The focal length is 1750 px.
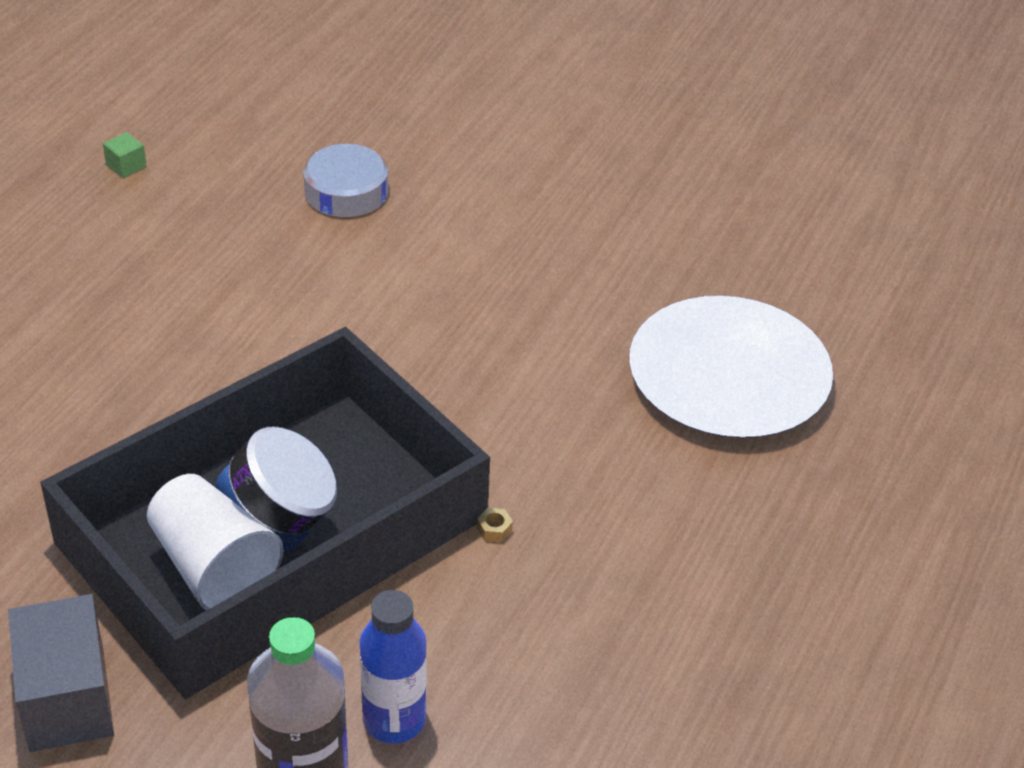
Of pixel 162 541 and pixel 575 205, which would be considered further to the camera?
pixel 575 205

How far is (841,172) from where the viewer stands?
6.053ft

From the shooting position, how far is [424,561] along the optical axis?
144.4cm

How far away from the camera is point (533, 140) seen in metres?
1.865

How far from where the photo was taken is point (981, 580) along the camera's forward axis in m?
1.451

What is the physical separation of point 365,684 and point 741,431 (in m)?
0.441

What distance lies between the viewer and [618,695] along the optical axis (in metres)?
1.355

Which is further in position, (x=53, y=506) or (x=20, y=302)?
(x=20, y=302)

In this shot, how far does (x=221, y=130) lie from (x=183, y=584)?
62.1cm

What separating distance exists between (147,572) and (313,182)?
1.608 ft

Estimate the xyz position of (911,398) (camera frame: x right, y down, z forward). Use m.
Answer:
(0.367, 0.013, 1.604)

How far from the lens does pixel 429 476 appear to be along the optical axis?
1.508 m

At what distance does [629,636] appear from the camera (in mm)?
1396

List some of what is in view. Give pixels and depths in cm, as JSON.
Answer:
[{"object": "cube", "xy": [124, 155], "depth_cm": 177.5}]

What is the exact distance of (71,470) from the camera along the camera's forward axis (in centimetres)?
140.0

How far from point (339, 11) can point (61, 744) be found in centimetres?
102.0

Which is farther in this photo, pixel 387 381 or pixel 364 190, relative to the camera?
pixel 364 190

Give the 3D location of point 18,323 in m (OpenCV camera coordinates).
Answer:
(-0.461, -0.056, 1.631)
